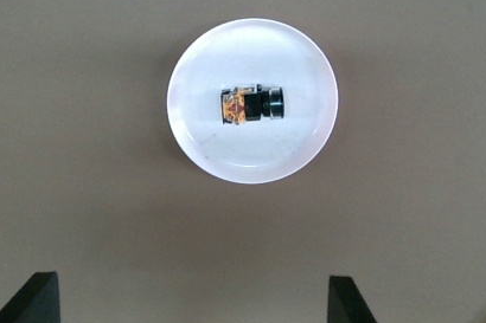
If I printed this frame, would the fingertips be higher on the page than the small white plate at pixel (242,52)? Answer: no
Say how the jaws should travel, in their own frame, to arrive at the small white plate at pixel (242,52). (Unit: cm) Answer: 2.9 right / 9.4 up / 34.5 forward
